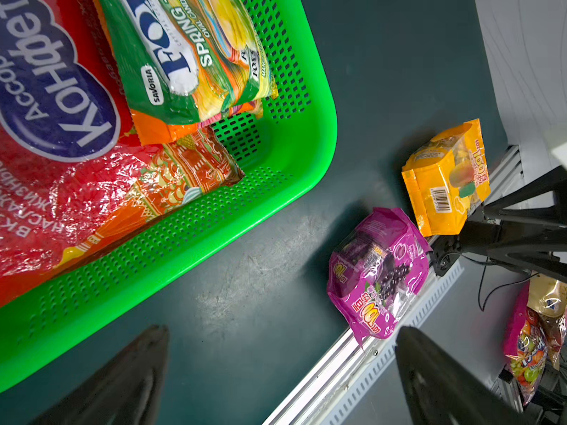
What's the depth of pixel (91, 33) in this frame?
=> 15.3 centimetres
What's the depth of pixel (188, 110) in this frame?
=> 17.5 centimetres
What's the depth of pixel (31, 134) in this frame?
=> 14.1 centimetres
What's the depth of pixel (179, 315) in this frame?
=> 28.7 centimetres
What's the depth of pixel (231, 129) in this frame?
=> 28.7 centimetres
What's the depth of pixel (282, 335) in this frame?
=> 35.5 centimetres
